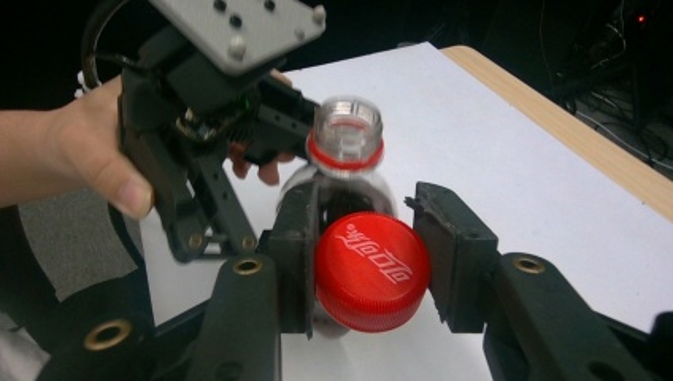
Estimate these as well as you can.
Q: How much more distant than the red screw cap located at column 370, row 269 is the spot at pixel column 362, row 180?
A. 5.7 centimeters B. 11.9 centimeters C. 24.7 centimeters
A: A
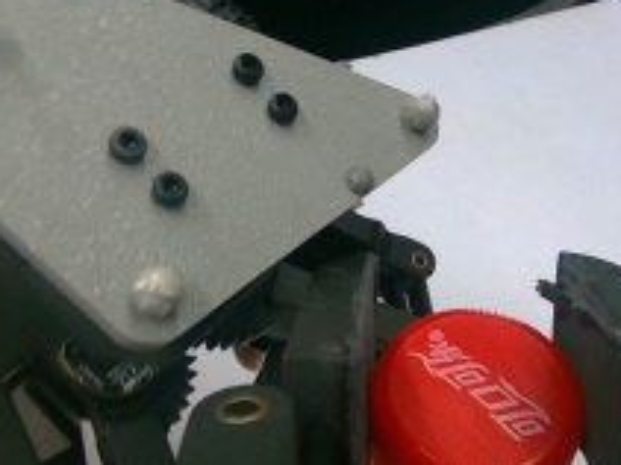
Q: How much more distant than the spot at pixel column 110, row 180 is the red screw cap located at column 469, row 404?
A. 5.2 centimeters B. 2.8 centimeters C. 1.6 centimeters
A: B
